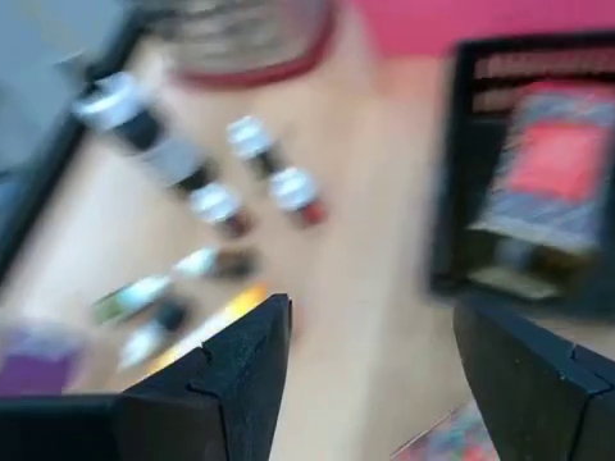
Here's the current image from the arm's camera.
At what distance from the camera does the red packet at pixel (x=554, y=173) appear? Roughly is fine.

From where the picture was taken, the red packet at pixel (x=554, y=173) is about 0.16 m away.

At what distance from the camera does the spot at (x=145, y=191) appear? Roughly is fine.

From where the picture was taken, the spot at (x=145, y=191) is about 0.33 m away.

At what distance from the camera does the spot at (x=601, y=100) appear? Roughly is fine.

From where the picture was taken, the spot at (x=601, y=100) is about 0.17 m away.

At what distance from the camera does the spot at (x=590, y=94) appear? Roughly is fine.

From where the picture was taken, the spot at (x=590, y=94) is about 0.17 m away.

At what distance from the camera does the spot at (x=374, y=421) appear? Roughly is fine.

From where the picture was taken, the spot at (x=374, y=421) is about 0.21 m away.

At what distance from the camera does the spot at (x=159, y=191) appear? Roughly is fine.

From where the picture was taken, the spot at (x=159, y=191) is about 0.33 m away.

